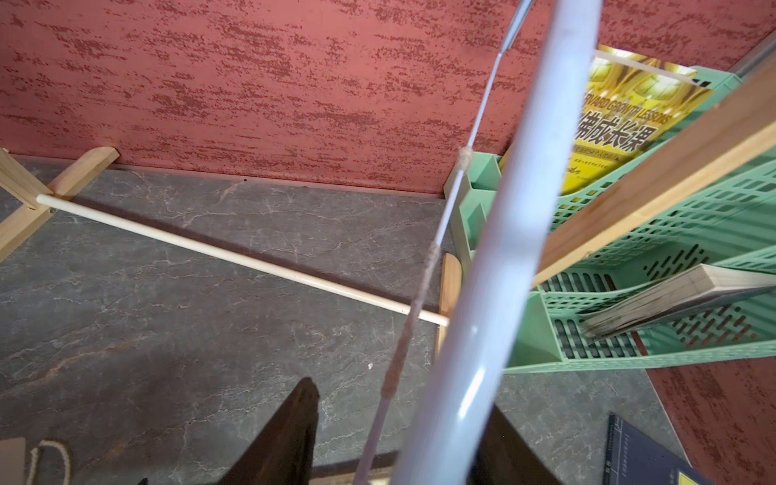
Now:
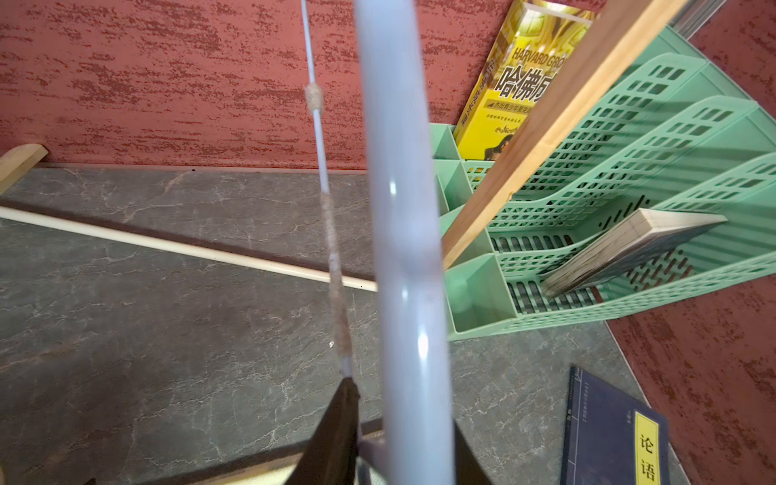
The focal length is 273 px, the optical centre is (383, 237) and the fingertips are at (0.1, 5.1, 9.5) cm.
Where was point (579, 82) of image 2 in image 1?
[691, 165]
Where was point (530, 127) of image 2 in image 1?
[622, 194]
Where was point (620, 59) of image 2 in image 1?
[744, 153]
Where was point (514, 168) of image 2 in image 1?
[599, 230]
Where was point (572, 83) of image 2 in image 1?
[681, 164]
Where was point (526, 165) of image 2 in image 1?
[613, 231]
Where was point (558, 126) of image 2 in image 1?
[658, 202]
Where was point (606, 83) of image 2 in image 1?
[722, 171]
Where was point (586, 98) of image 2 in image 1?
[696, 181]
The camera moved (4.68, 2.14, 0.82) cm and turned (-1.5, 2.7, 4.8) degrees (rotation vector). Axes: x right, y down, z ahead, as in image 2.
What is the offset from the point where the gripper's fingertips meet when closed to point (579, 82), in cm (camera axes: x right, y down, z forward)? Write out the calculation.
Same point in image 1: (691, 165)
Lens distortion: small
Corrected for the turn = (691, 165) rotated by (1.5, -2.7, -4.8) degrees = (659, 137)
Parallax in x = 659 − 579 = 80 px
Pixels from centre = 659 − 383 = 276 px
Depth = (focal length × move right − pixels from centre × move ahead) ÷ parallax = (273 × 4.68 − 276 × 0.82) ÷ 80 = (1277.64 − 226.32) ÷ 80 = 1051.32 ÷ 80 = 13.1 cm
Right of the camera ≈ 9.4 cm
Down from the camera ≈ -7.0 cm
From the fingertips = (right, down, depth) − fingertips = (9.4, -7.0, 13.1) − (0.1, 5.1, 9.5) = (9.3, -12.1, 3.6) cm
If I closed now, would that point be between the fingertips? no
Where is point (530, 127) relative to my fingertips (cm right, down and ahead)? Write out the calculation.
Same point in image 1: (622, 194)
Lens distortion: small
Corrected for the turn = (622, 194) rotated by (1.5, -2.7, -4.8) degrees = (597, 170)
Parallax in x = 597 − 530 = 67 px
Pixels from centre = 597 − 383 = 214 px
Depth = (focal length × move right − pixels from centre × move ahead) ÷ parallax = (273 × 4.68 − 214 × 0.82) ÷ 67 = (1277.64 − 175.48) ÷ 67 = 1102.16 ÷ 67 = 16.5 cm
Right of the camera ≈ 8.9 cm
Down from the camera ≈ -6.2 cm
From the fingertips = (right, down, depth) − fingertips = (8.9, -6.2, 16.5) − (0.1, 5.1, 9.5) = (8.8, -11.3, 7.0) cm
If I closed now, would that point be between the fingertips? no
